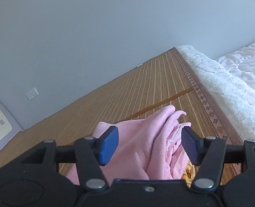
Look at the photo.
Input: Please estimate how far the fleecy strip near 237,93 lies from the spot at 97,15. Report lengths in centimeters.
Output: ~132.7 centimeters.
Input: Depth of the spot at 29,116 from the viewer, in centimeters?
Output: ~191.6 centimeters.
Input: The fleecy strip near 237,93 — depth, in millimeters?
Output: ~381 millimeters.
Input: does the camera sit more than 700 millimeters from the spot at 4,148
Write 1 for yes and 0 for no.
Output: 1
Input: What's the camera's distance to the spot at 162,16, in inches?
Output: ~52.1 inches.
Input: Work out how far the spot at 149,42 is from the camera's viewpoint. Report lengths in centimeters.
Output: ~142.0 centimeters.
